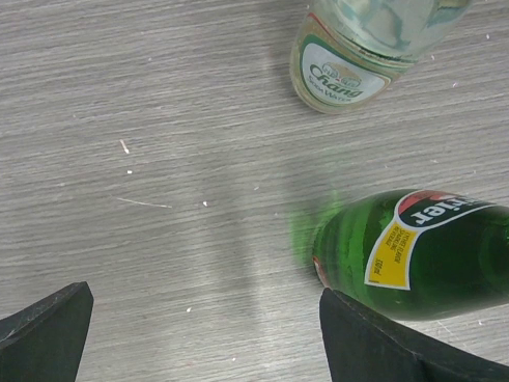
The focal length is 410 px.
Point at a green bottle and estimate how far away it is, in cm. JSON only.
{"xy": [419, 254], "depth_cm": 15.6}
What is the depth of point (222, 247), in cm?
27.8
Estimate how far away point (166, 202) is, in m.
0.277
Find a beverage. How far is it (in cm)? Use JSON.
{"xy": [357, 43], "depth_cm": 18.5}
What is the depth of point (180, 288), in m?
0.277
